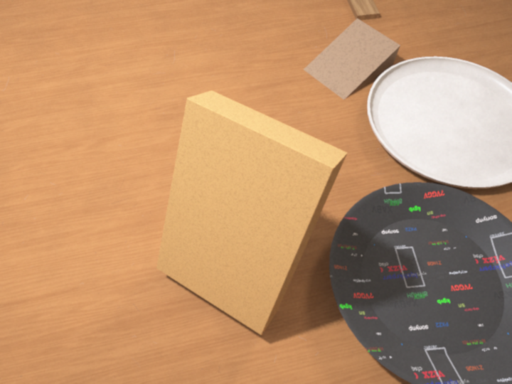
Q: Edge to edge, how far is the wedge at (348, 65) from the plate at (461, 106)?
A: approx. 9 mm
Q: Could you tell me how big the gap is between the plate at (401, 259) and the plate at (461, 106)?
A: approx. 13 mm
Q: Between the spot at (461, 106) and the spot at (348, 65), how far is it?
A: approx. 147 mm
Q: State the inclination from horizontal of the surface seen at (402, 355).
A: approx. 28°
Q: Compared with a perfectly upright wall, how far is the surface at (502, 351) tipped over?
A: approx. 62°
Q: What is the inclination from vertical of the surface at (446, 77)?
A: approx. 90°
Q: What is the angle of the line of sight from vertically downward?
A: approx. 31°
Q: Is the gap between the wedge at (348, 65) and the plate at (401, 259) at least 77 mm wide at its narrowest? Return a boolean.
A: true
